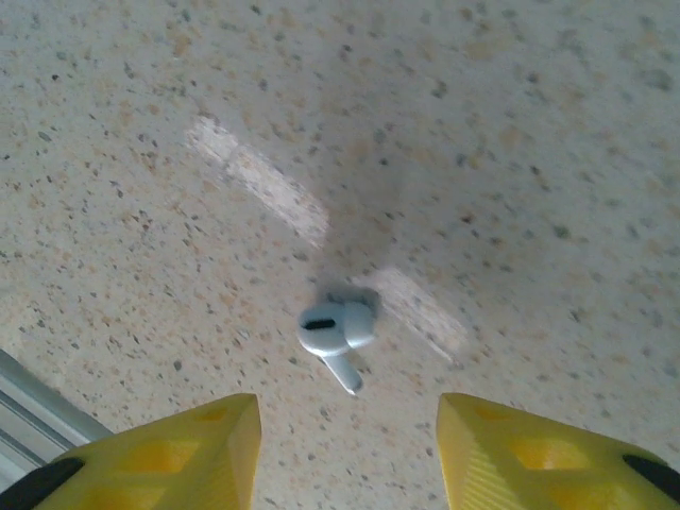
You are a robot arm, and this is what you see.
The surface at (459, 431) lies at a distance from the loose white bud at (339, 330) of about 4.8 centimetres.
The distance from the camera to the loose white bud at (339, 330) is 11.7 centimetres.
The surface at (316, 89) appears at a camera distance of 10.4 centimetres.
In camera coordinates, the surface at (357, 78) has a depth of 10.0 centimetres.
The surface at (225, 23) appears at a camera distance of 10.3 centimetres.
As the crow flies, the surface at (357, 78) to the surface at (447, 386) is 9.3 centimetres.
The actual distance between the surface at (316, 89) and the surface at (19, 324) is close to 16.1 centimetres.
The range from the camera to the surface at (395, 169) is 10.7 centimetres.
